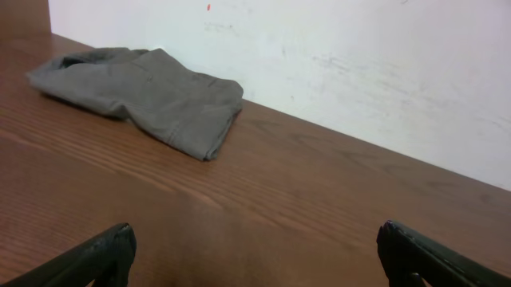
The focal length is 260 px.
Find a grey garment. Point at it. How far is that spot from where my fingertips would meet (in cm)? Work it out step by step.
Where the fingertips would meet: at (254, 235), depth ≈ 9.5 cm
Grey garment: at (133, 84), depth ≈ 42.7 cm
Ahead = object depth - fingertip depth = 42.7 - 9.5 = 33.2 cm
Right of the fingertips ≈ -20.3 cm
Down from the fingertips ≈ -13.2 cm
Straight-line distance = √(ahead² + right² + down²) = √(33.2² + (-20.3)² + (-13.2)²) = 41.1 cm
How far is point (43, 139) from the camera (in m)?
0.323
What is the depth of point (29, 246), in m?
0.219
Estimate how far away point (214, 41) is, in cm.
55.5
